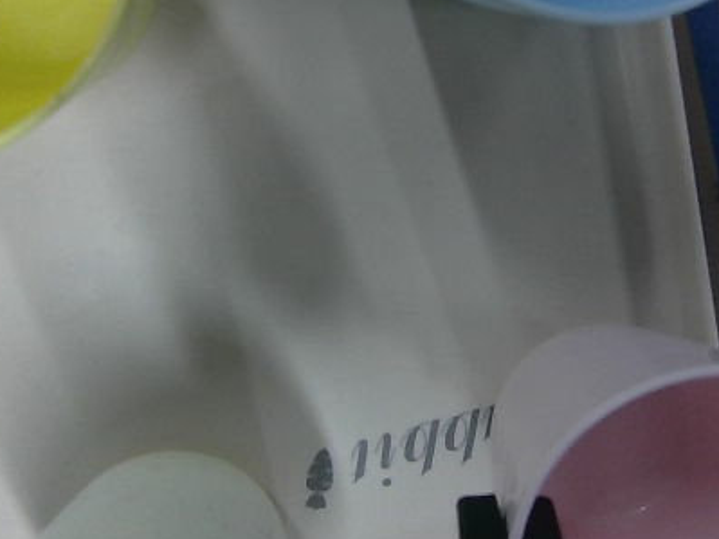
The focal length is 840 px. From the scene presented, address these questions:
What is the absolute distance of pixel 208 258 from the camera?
216 mm

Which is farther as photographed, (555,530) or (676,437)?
(676,437)

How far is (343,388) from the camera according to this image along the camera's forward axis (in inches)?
8.89

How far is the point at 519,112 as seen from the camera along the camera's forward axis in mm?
211

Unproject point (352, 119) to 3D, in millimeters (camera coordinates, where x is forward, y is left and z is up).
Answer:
(210, 2, 38)

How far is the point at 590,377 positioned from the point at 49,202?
0.443ft

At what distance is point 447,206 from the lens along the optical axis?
0.216 m

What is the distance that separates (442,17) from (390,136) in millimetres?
32

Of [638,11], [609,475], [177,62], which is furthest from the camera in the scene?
[609,475]

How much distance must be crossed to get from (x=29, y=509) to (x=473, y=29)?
168 mm

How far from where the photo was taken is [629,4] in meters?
0.133

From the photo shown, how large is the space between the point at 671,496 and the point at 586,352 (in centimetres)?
5.6

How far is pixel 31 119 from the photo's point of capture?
124 mm

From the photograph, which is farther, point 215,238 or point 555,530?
point 215,238

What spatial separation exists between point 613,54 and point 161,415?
149 millimetres

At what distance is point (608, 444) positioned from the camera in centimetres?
22.7

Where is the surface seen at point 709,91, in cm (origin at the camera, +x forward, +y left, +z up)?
(21.7, -9.4, 4.8)

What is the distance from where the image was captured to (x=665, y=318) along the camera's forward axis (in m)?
0.226

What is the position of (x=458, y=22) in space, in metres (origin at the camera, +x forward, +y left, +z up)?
(0.205, -0.025, 0.061)

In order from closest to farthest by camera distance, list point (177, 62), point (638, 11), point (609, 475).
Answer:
point (638, 11) < point (177, 62) < point (609, 475)

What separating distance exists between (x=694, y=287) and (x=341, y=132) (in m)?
0.107

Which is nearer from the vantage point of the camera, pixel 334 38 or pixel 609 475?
pixel 334 38

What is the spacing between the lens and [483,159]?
0.702 ft
